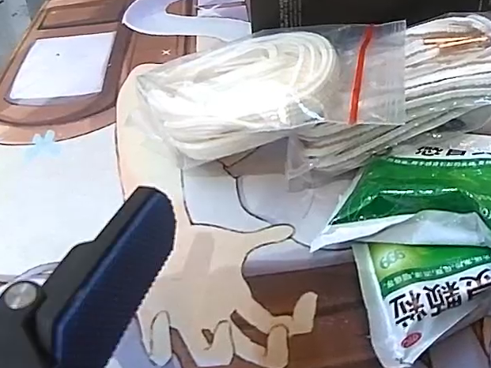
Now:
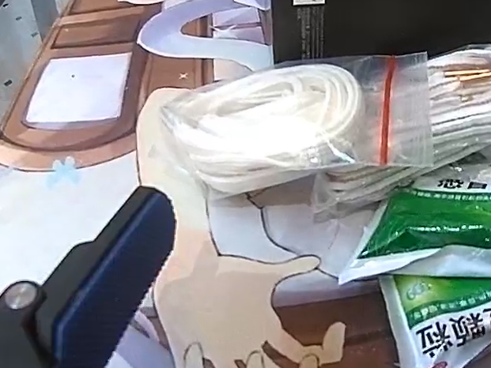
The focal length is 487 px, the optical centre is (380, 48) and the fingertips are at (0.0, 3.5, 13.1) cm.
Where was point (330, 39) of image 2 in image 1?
[307, 9]
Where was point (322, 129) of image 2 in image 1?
[294, 90]
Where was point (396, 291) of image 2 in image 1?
[370, 260]
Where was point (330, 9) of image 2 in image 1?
out of view
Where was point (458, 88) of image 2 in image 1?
[437, 55]
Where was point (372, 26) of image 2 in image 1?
out of view
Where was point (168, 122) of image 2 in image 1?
[143, 90]
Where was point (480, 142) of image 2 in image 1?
[458, 107]
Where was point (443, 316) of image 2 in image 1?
[418, 284]
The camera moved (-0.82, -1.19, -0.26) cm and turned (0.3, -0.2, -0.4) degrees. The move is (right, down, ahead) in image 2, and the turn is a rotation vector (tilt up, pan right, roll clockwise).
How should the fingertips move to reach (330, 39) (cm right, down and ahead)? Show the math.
Match in image 1: (307, 9)
Lens distortion: small
With the camera's turn undone = (307, 9) rotated by (-0.3, 0.2, 0.4) degrees = (309, 11)
Parallax in y = 11 - 39 = -28 px
Pixels from centre = 11 - 48 = -37 px
Depth = (focal length · move down - pixels from centre · move ahead) / parallax = (487 · (-1.19) - (-37) · (-0.26)) / (-28) = (-579.53 - 9.62) / (-28) = -589.15 / (-28) = 21.0 cm
Right of the camera = (x - centre x) · depth / focal length = (330 - 380) · 21.0 / 487 = -2.2 cm
Down from the camera = (y - centre y) · depth / focal length = (39 - 48) · 21.0 / 487 = -0.4 cm
Offset = (right, down, depth) - fingertips = (-2.2, -0.4, 21.0) - (0.0, 3.5, 13.1) = (-2.2, -3.9, 7.9) cm
Between the fingers? no
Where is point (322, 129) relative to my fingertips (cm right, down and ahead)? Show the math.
Match in image 1: (294, 90)
Lens distortion: small
With the camera's turn undone = (294, 90) rotated by (-0.3, 0.2, 0.4) degrees = (295, 92)
Parallax in y = 92 - 129 = -37 px
Pixels from centre = 92 - 48 = 44 px
Depth = (focal length · move down - pixels from centre · move ahead) / parallax = (487 · (-1.19) - 44 · (-0.26)) / (-37) = (-579.53 - (-11.44)) / (-37) = -568.09 / (-37) = 15.4 cm
Right of the camera = (x - centre x) · depth / focal length = (322 - 380) · 15.4 / 487 = -1.8 cm
Down from the camera = (y - centre y) · depth / focal length = (129 - 48) · 15.4 / 487 = 2.6 cm
Offset = (right, down, depth) - fingertips = (-1.8, 2.6, 15.4) - (0.0, 3.5, 13.1) = (-1.8, -0.9, 2.3) cm
Between the fingers? no
